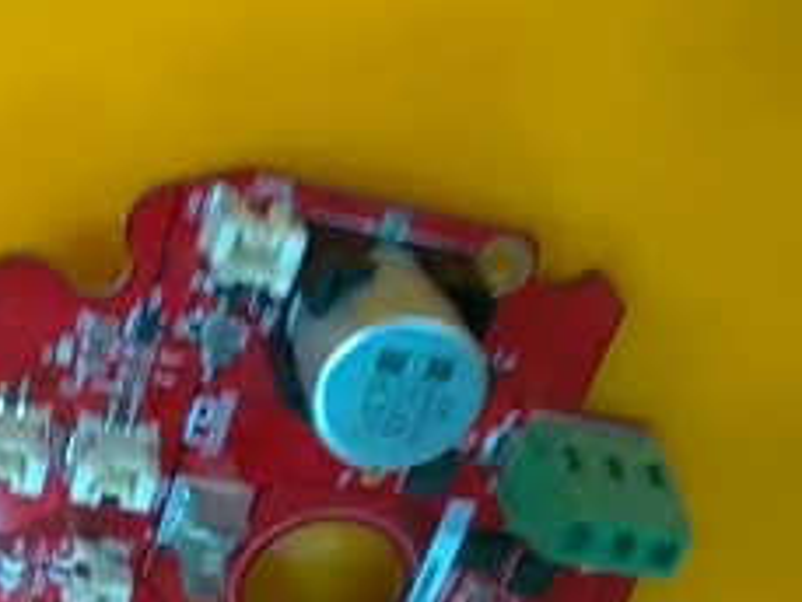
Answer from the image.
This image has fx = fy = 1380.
If the image were flipped top to bottom before planning, on which side, left or right, would the green connector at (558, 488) appear? Format: JSON

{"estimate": "right"}

Within the frame, could more equal-width items be lined up side by side to the right of the green connector than to its left? Format: JSON

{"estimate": "no"}

